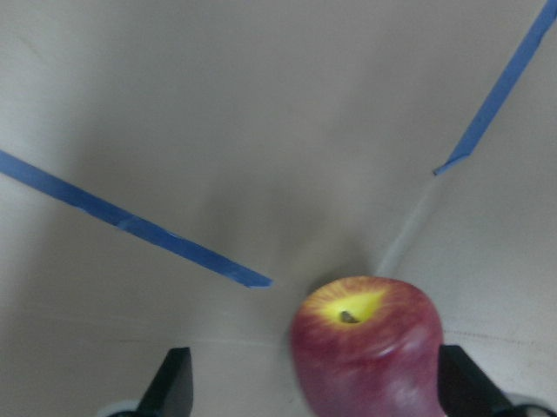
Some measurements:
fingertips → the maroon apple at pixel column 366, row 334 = 1.6 inches
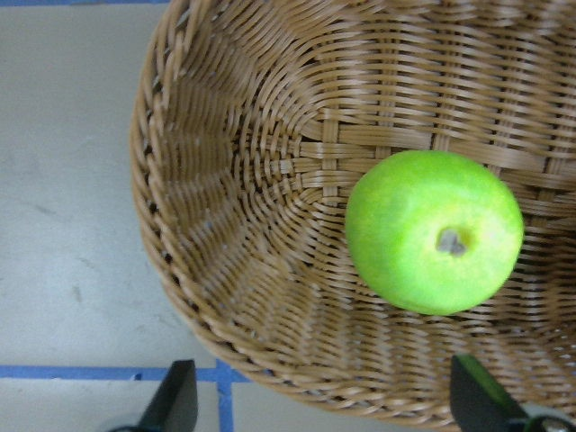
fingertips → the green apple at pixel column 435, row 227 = 2.9 inches
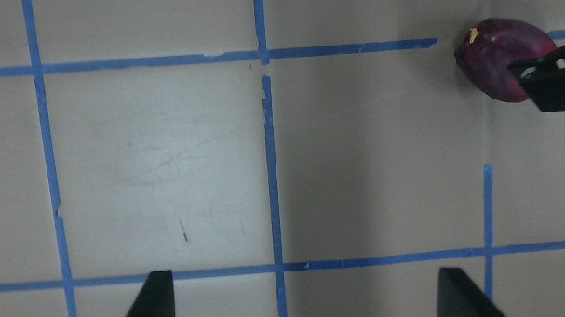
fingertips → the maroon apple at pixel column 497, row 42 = 13.7 inches
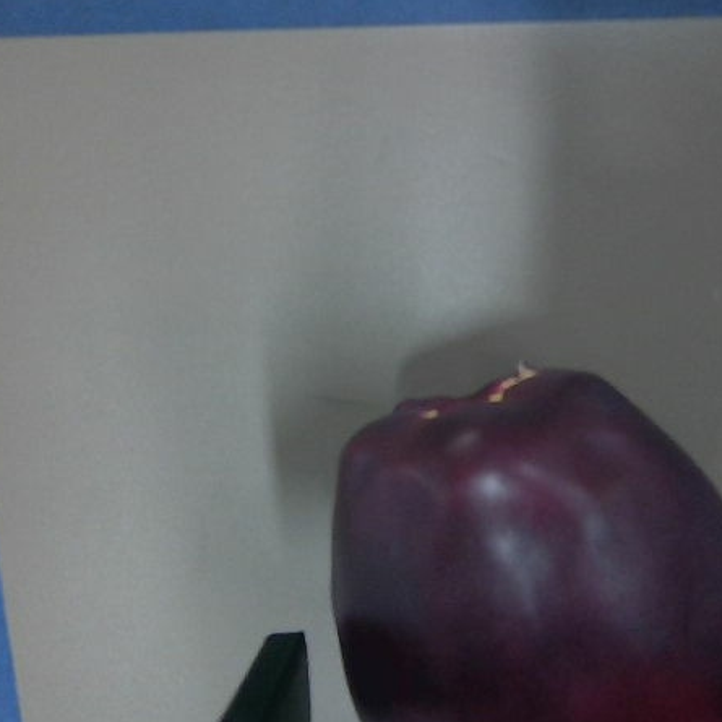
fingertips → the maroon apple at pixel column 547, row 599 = 1.6 inches
